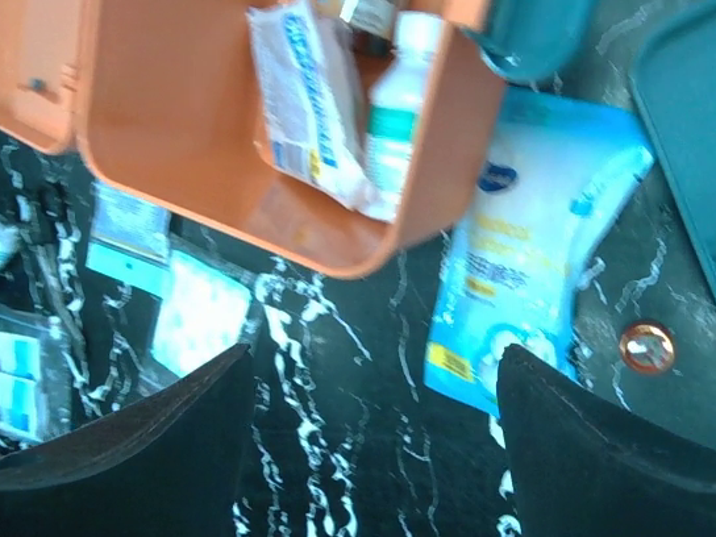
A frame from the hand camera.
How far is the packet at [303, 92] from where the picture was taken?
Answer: About 27.8 cm.
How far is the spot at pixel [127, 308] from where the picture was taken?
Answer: About 44.1 cm.
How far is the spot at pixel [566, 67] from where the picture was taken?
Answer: About 28.3 cm.
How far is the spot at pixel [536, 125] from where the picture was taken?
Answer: About 28.4 cm.
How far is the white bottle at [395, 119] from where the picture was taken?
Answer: About 27.6 cm.
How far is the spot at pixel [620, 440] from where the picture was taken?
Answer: About 8.2 cm.
